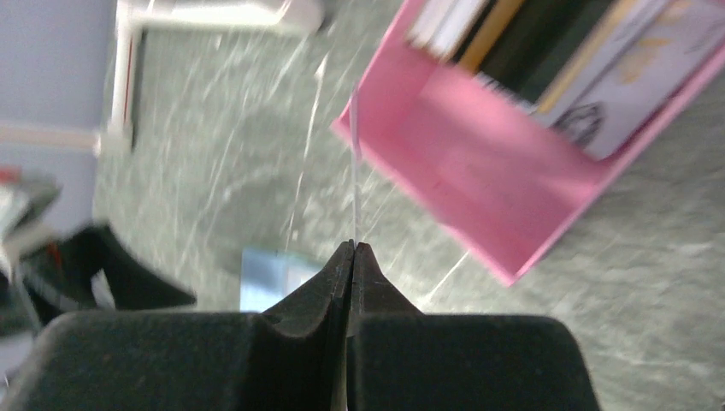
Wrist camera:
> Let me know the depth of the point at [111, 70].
Close to 24.7in.
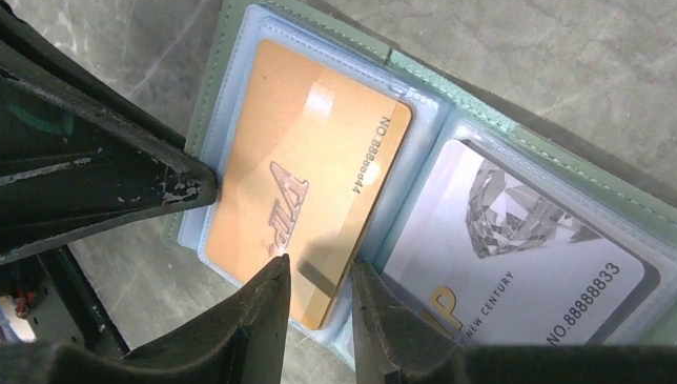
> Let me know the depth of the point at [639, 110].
Close to 4.1in.
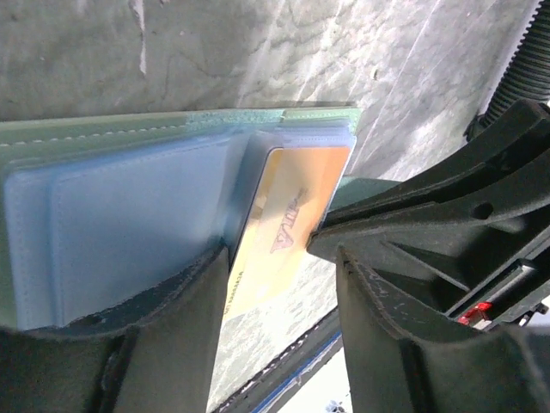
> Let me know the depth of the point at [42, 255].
Close to 3.5in.
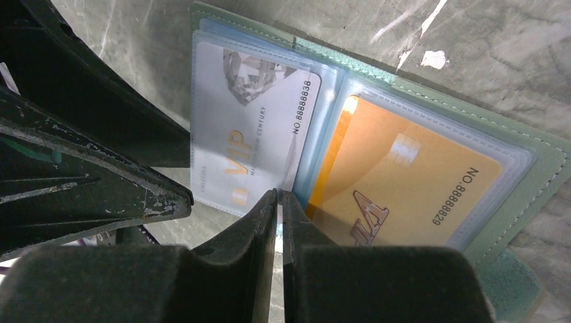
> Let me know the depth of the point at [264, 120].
Close to 5.2in.
